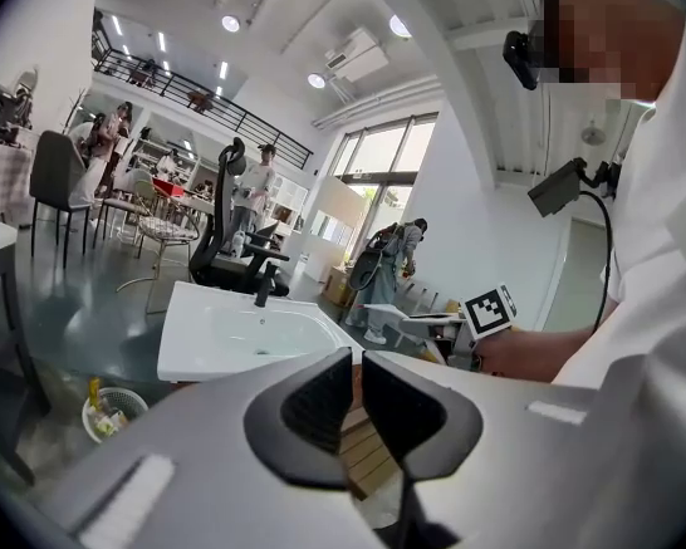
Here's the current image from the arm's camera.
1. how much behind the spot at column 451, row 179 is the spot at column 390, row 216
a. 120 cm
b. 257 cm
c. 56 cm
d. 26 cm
a
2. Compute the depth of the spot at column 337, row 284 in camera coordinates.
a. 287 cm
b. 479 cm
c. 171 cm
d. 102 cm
a
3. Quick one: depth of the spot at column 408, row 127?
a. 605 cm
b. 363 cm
b
